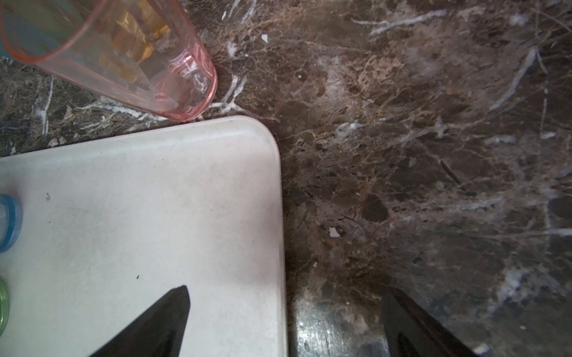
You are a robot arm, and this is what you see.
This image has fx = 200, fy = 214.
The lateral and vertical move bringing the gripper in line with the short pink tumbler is 0.08 m left and 0.10 m up.
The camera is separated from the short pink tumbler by 0.10 m.
